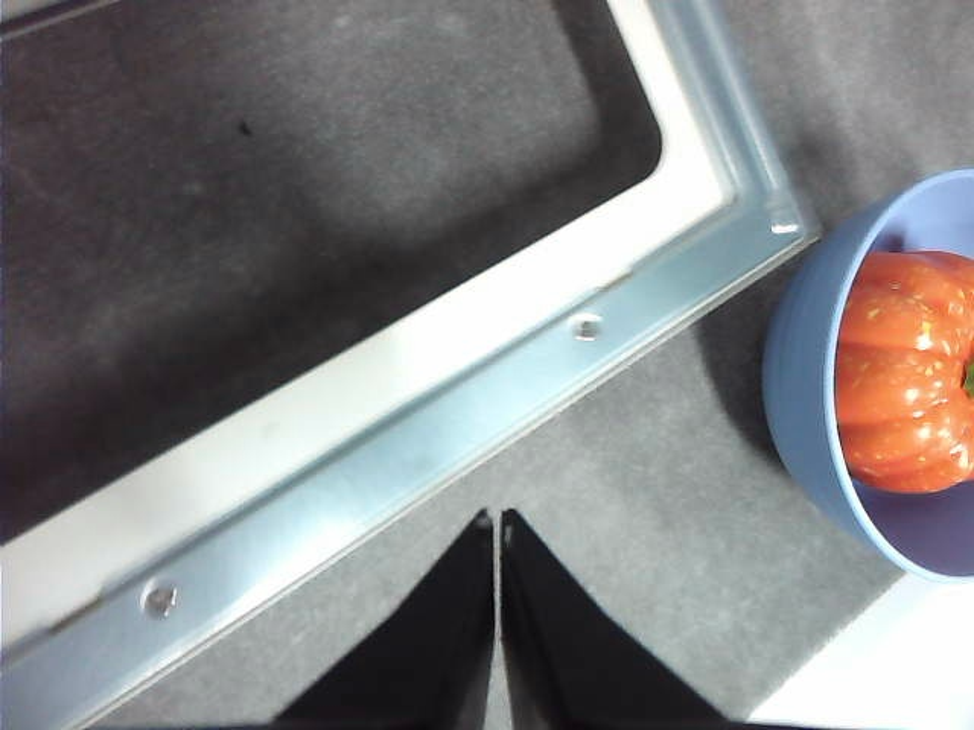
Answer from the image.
From the camera, how far is the blue bowl at (921,531) (inches)?
9.7 in
In this picture, the blue bowl at (921,531) is left of the gripper or right?
right
